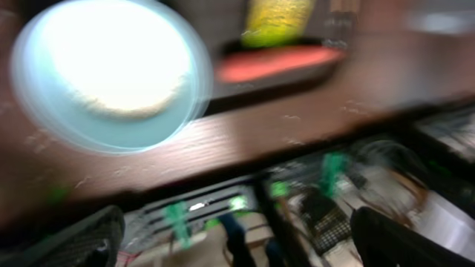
Q1. I want to know the distance between the gripper fingertips and the light-blue cup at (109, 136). Measure in centimetres. Roughly is fine.
A1. 17 centimeters

